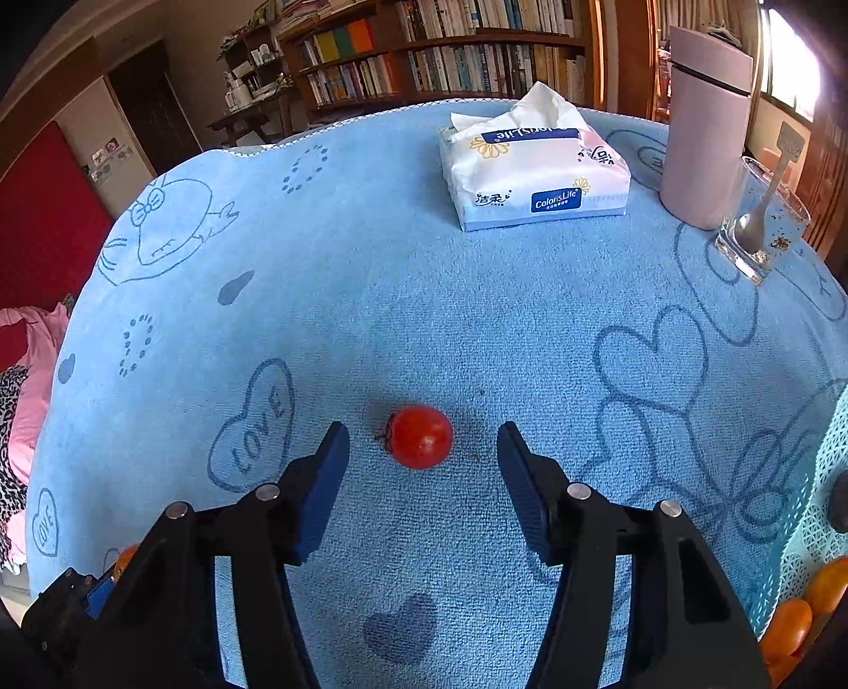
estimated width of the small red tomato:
3 cm.
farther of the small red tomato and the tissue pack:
The tissue pack.
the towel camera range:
18 cm.
